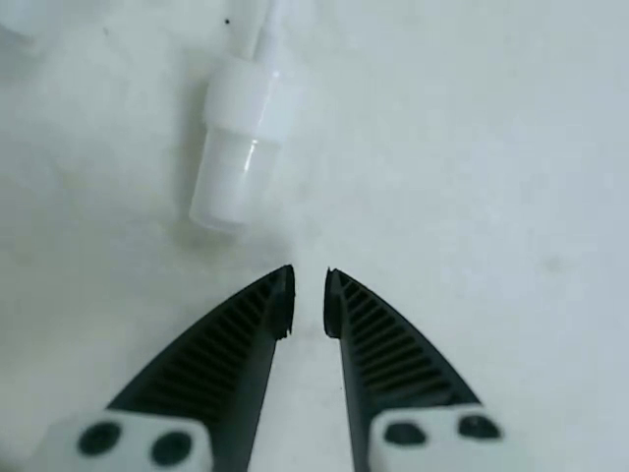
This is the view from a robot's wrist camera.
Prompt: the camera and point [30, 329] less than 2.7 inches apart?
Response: No

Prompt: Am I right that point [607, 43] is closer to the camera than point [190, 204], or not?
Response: No

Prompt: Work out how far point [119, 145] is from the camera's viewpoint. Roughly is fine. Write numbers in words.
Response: Five inches

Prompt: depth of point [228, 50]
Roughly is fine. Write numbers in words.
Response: Five inches

